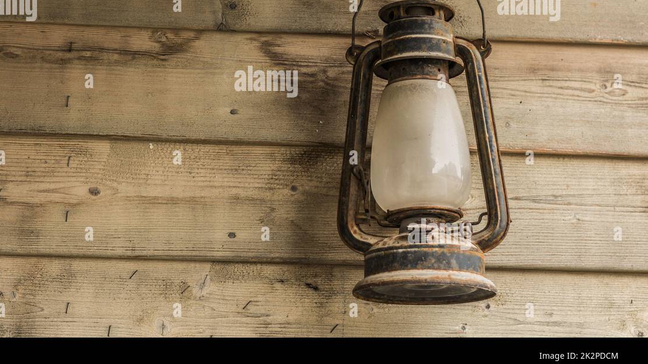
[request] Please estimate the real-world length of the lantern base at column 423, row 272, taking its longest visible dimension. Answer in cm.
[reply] Roughly 10.2 cm at its longest.
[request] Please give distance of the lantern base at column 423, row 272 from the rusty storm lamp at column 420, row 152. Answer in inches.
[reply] Approximately 3.8 in.
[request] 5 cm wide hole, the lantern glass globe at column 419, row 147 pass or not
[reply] no
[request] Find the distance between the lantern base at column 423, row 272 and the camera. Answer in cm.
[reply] Somewhere near 104.5 cm.
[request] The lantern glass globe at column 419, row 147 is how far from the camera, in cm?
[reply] I'd estimate 106.6 cm.
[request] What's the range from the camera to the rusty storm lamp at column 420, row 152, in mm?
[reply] It's roughly 1064 mm from the lens.
